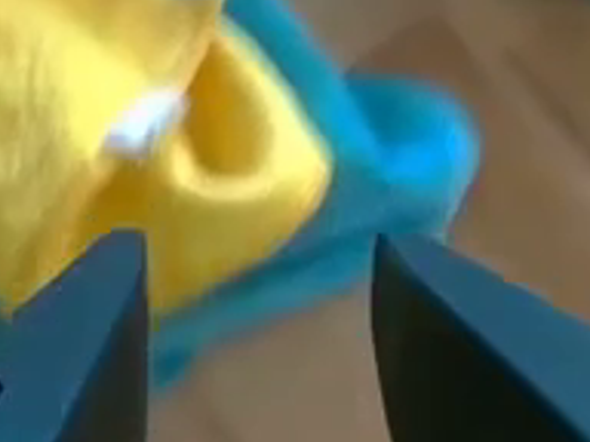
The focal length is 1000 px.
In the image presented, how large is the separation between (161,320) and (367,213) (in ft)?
0.19

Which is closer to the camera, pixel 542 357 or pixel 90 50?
pixel 542 357

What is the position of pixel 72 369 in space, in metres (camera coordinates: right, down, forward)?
(-0.016, 0.011, 0.072)

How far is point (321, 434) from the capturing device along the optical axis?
261 millimetres

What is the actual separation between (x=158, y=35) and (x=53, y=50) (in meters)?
0.03

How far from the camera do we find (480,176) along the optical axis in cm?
28.5

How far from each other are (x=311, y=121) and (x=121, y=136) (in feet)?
0.19

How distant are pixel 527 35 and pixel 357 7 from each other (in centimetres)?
5.0

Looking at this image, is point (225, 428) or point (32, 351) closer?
point (32, 351)

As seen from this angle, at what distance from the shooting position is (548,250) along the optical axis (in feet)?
0.92

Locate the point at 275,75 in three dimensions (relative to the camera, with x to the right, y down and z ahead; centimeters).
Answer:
(-0.6, -3.9, 26.1)

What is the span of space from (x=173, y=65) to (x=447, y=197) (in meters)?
0.08

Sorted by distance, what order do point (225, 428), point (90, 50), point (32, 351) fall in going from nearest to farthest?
1. point (32, 351)
2. point (90, 50)
3. point (225, 428)

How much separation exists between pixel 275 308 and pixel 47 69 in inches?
3.54

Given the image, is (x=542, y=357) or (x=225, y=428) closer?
(x=542, y=357)

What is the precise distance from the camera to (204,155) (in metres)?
0.23

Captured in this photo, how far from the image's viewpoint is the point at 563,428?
6.9cm

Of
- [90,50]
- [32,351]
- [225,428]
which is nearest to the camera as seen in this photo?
[32,351]

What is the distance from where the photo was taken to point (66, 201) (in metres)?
0.20

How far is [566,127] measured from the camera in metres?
0.29

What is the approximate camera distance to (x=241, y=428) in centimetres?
26.0

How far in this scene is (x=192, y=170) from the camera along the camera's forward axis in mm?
220

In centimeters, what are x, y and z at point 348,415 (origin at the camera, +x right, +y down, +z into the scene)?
(1.3, 4.9, 26.3)
